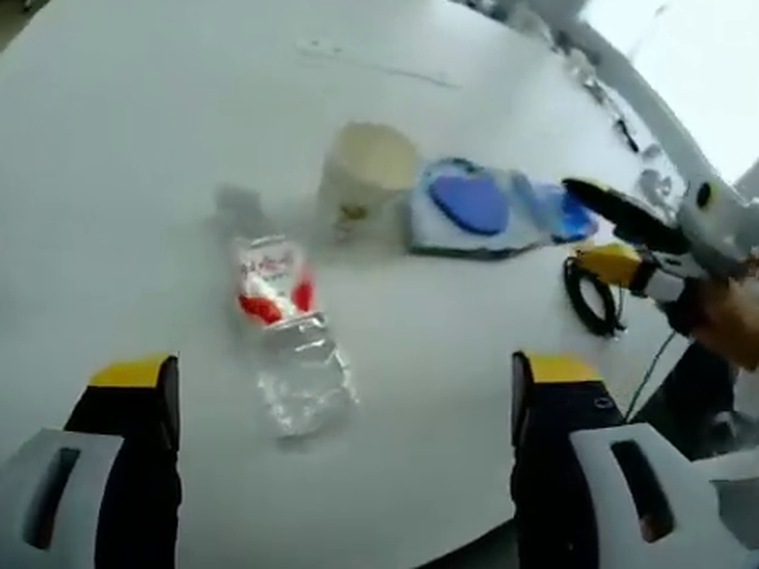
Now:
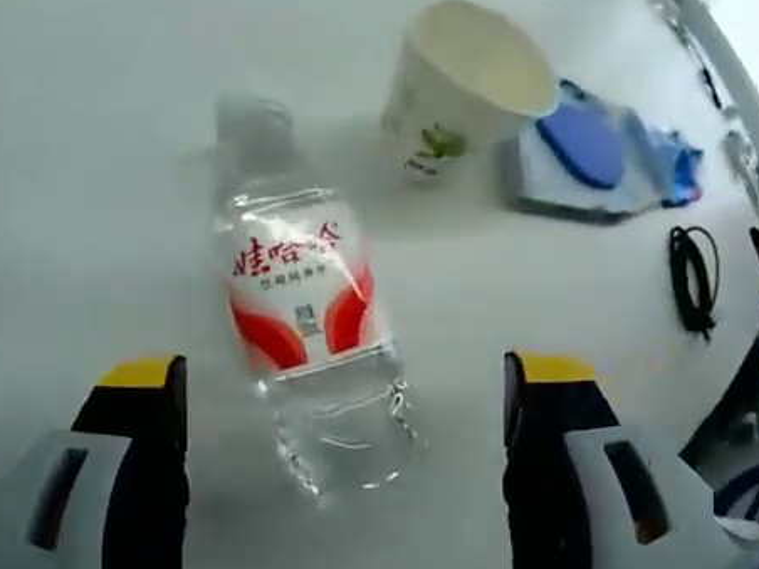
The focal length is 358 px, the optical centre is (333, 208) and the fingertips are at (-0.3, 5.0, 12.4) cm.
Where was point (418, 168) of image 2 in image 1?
[340, 227]
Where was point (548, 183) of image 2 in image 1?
[437, 234]
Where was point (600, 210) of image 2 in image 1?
[484, 250]
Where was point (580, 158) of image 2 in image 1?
[464, 214]
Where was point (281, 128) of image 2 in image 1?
[254, 203]
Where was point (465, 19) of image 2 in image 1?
[367, 134]
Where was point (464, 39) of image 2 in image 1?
[364, 148]
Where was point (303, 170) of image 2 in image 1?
[270, 227]
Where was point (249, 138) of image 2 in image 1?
[237, 210]
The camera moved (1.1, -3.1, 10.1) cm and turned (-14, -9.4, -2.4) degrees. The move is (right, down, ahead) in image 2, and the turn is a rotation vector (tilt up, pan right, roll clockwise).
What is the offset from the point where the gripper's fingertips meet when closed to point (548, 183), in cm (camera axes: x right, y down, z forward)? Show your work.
Same point in image 1: (437, 234)
Lens distortion: too large to triangulate
Depth by eye ≈ 20.4 cm
Right of the camera ≈ 14.0 cm
Down from the camera ≈ -1.6 cm
Offset = (right, down, depth) - fingertips = (14.0, -1.6, 20.4) - (-0.3, 5.0, 12.4) = (14.3, -6.6, 8.0) cm
If I closed now, would that point be between the fingertips? no
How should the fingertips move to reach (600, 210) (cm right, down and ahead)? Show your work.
Same point in image 1: (484, 250)
Lens distortion: too large to triangulate
Depth by eye ≈ 20.5 cm
Right of the camera ≈ 19.2 cm
Down from the camera ≈ 0.2 cm
Offset = (right, down, depth) - fingertips = (19.2, 0.2, 20.5) - (-0.3, 5.0, 12.4) = (19.5, -4.8, 8.1) cm
If I closed now, would that point be between the fingertips? no
